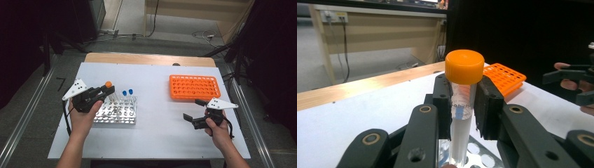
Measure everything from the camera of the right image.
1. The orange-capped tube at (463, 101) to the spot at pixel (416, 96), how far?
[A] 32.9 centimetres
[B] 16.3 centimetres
[A]
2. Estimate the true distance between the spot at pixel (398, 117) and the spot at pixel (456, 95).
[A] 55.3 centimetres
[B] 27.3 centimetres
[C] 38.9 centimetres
[B]
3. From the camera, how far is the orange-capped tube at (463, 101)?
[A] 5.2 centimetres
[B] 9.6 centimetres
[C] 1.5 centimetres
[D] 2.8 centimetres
[B]
